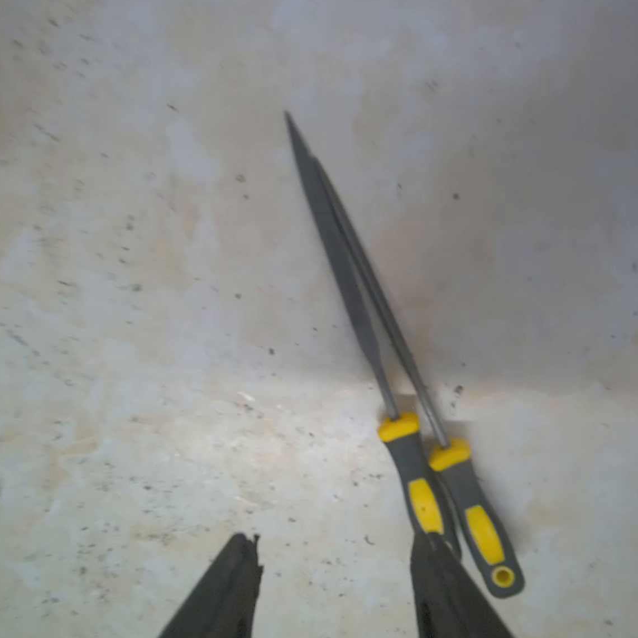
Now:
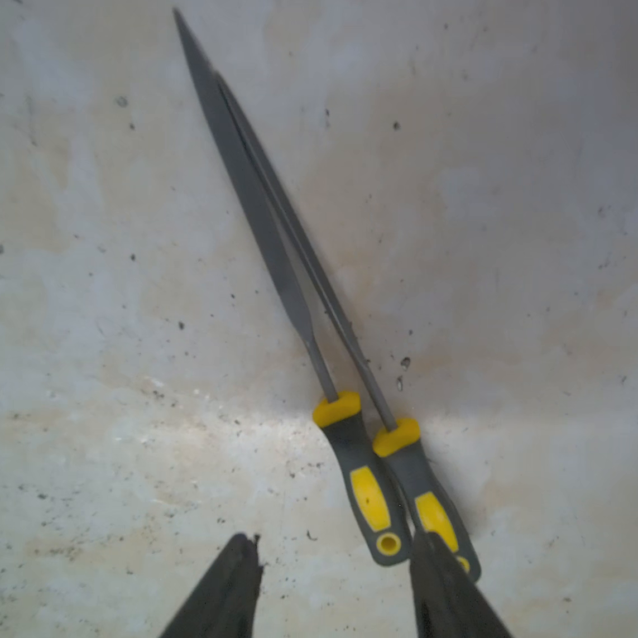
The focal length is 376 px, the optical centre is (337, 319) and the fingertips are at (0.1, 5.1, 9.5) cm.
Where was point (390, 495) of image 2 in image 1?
[443, 507]
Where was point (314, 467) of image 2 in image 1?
[374, 478]
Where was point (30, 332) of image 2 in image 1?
[154, 352]
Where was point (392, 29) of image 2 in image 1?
[454, 123]
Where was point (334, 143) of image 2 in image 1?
[405, 210]
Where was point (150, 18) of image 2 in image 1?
[266, 118]
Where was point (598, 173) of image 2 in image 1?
[630, 235]
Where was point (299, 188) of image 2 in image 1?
[374, 245]
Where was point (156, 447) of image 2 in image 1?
[242, 452]
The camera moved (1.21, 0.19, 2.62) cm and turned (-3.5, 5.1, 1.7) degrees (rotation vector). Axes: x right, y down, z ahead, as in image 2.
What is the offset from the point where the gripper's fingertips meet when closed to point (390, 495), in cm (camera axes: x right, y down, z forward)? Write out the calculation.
Match in image 1: (443, 507)
Lens distortion: small, but non-square pixels can throw off triangulation
Depth by eye ~ 13.0 cm
Right of the camera ~ 1.8 cm
Down from the camera ~ 5.7 cm
From the fingertips = (right, down, depth) - fingertips = (1.8, 5.7, 13.0) - (0.1, 5.1, 9.5) = (1.7, 0.6, 3.5) cm
If I closed now, would that point be between the fingertips? no
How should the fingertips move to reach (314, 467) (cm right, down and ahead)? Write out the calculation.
Match in image 1: (374, 478)
Lens distortion: small
Corrected for the turn = (374, 478) rotated by (3.5, -5.1, -1.7) degrees = (344, 450)
Shift in x = 344 - 314 = 30 px
Pixels from centre = 344 - 337 = 7 px
Depth = (focal length * move right - pixels from centre * move ahead) / shift = (376 * 1.21 - 7 * 2.62) / 30 = (454.96 - 18.34) / 30 = 436.62 / 30 = 14.6 cm
Right of the camera ~ -0.9 cm
Down from the camera ~ 5.4 cm
From the fingertips = (right, down, depth) - fingertips = (-0.9, 5.4, 14.6) - (0.1, 5.1, 9.5) = (-1.0, 0.3, 5.1) cm
If I closed now, would that point be between the fingertips? no
